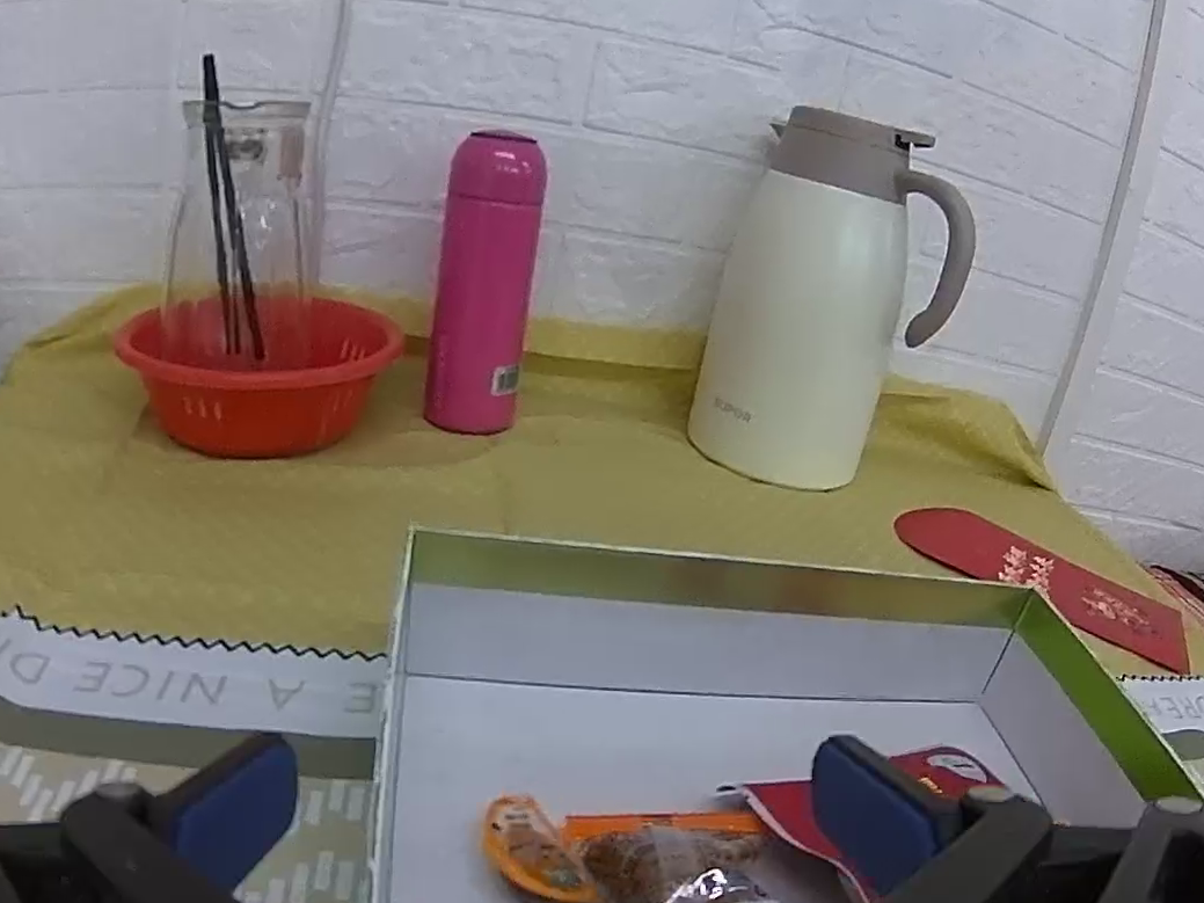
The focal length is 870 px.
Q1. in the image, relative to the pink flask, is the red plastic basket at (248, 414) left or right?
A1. left

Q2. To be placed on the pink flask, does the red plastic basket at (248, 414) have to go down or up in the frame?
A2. up

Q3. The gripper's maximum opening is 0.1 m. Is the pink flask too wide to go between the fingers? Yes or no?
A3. No.

